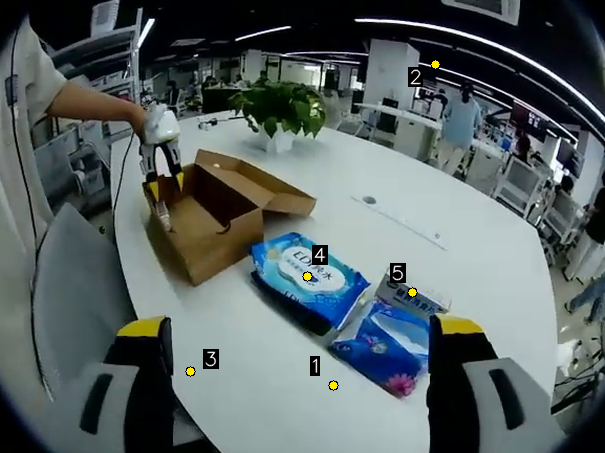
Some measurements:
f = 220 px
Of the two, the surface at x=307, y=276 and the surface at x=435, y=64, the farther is the surface at x=435, y=64.
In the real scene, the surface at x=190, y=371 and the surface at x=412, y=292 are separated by 12.9 in, point to point.
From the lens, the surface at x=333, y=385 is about 9.0 in away.
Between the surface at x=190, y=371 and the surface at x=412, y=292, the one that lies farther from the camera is the surface at x=412, y=292.
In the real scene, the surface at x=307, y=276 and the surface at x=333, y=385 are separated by 6.3 in, point to point.
